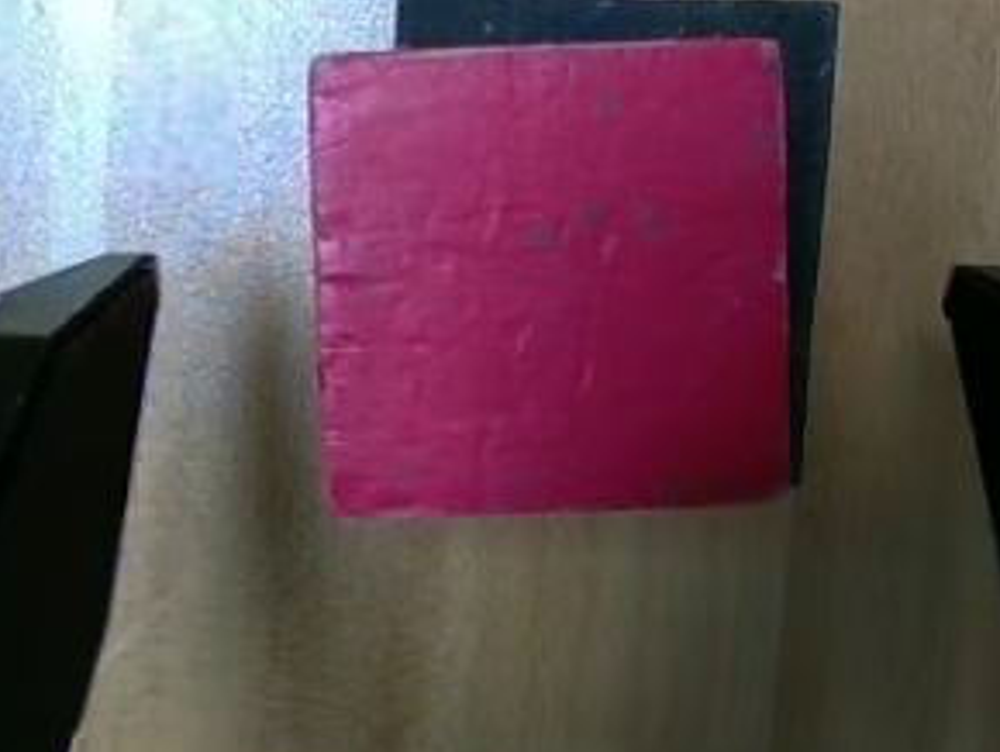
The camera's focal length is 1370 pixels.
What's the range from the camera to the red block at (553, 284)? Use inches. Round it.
Approximately 5 in.
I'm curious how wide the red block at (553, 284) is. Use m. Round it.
I'd put it at 0.04 m.
